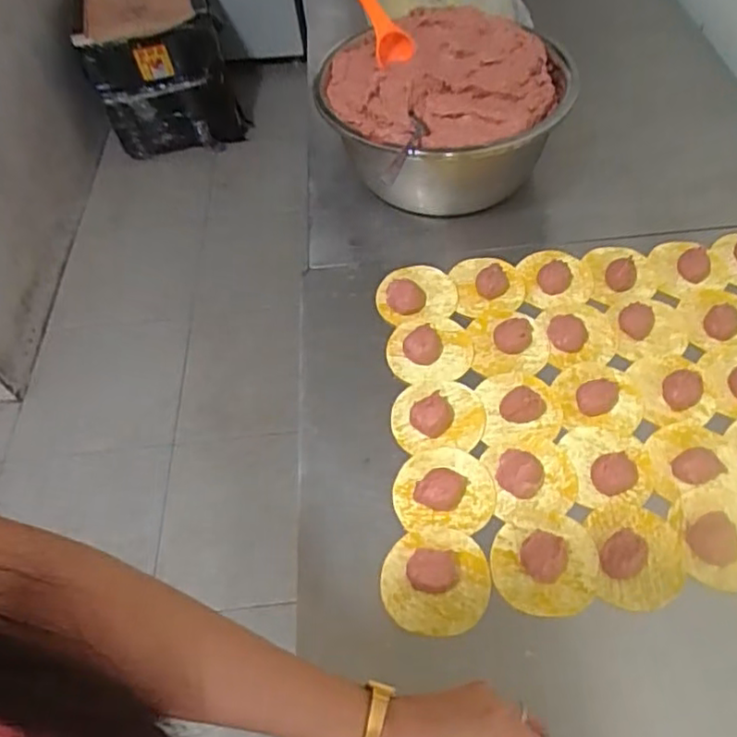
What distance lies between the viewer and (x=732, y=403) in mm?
551

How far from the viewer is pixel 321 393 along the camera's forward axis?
2.003ft

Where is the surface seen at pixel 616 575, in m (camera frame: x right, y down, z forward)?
(0.188, 0.157, 0.471)

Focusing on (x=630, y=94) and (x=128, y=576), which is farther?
(x=630, y=94)

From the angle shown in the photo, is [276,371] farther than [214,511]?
Yes

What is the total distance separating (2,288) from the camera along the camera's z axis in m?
1.596

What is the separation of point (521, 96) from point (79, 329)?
142.9 cm

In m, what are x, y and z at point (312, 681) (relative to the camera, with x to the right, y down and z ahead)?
(-0.032, 0.183, 0.377)

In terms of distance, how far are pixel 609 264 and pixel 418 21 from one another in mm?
326

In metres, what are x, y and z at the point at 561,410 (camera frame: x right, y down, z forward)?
(0.177, 0.038, 0.570)

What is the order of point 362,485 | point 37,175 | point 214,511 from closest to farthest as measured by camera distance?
point 362,485 < point 214,511 < point 37,175

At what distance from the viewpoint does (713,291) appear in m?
0.624

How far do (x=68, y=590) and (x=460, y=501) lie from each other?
29.7 centimetres

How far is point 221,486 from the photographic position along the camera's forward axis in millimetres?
1369

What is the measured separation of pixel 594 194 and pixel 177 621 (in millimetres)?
622

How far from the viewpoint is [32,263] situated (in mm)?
1717

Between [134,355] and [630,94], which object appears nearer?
[630,94]

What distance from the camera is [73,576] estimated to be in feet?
1.122

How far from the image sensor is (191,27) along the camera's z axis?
5.770ft

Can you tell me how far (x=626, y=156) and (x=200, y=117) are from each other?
5.096 ft

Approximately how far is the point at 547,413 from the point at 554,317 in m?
0.103

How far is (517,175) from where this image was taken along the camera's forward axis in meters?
0.695

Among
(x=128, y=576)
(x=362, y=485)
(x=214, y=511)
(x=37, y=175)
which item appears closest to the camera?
(x=128, y=576)
